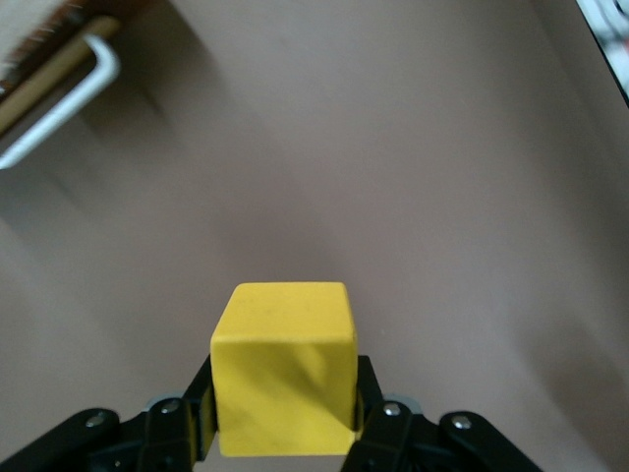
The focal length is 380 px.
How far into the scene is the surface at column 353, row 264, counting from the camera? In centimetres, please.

51.4 centimeters.

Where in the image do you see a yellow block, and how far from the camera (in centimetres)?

column 285, row 383, 13.1 centimeters

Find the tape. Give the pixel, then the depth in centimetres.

Not found.

